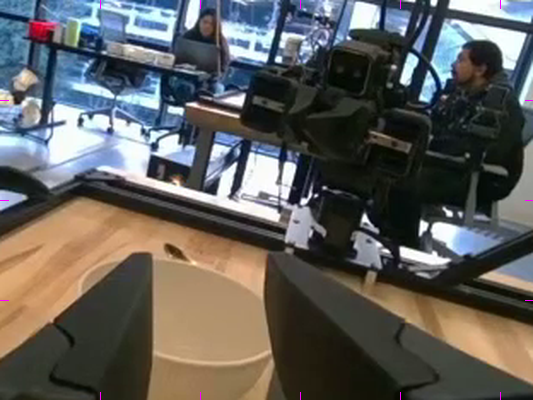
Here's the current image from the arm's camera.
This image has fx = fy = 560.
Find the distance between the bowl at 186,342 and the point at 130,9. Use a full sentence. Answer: The point at 130,9 lies at a distance from the bowl at 186,342 of about 4.53 m.
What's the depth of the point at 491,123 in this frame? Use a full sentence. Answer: Seen from the camera, the point at 491,123 lies at a depth of 2.14 m.
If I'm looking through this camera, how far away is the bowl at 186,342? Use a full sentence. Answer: In this image, the depth of the bowl at 186,342 is roughly 0.45 m.
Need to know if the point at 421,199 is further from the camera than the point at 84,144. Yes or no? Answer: No
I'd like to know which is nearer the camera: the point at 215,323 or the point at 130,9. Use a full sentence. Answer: Measured from the camera, the closer of the point at 215,323 and the point at 130,9 is the point at 215,323.
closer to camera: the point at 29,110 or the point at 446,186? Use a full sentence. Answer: Of the point at 29,110 and the point at 446,186, nearest the camera position is the point at 446,186.
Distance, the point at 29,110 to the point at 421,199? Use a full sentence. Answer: As the crow flies, the point at 29,110 to the point at 421,199 is 3.22 m.
